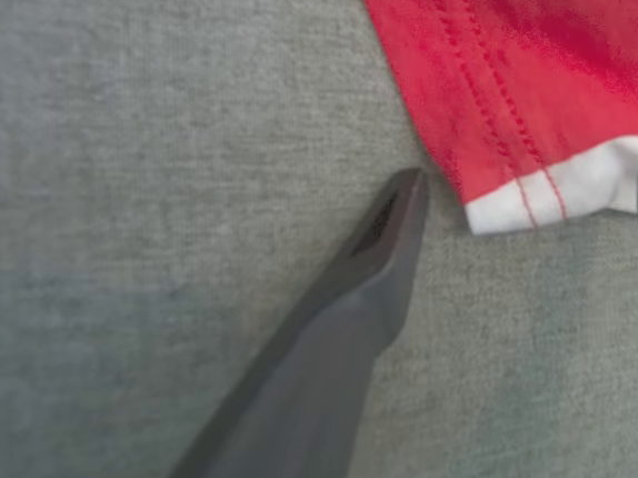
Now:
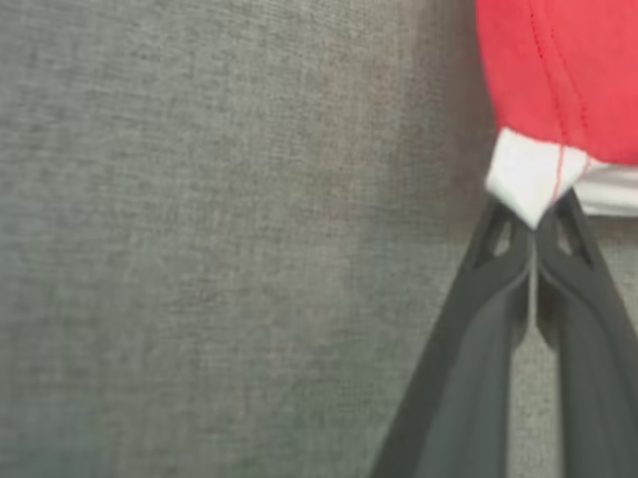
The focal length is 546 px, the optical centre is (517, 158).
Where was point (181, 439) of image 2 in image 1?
[84, 267]
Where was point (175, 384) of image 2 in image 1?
[64, 198]
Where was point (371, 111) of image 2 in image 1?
out of view
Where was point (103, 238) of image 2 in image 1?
out of view
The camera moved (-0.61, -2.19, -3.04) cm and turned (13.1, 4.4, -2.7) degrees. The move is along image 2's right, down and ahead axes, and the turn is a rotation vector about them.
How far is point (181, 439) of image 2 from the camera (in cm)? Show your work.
Match in image 1: (84, 267)
Lens distortion: too large to triangulate
Depth by eye ≈ 9.2 cm
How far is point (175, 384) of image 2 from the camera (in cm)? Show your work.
Match in image 1: (64, 198)
Lens distortion: too large to triangulate
Depth by eye ≈ 9.3 cm
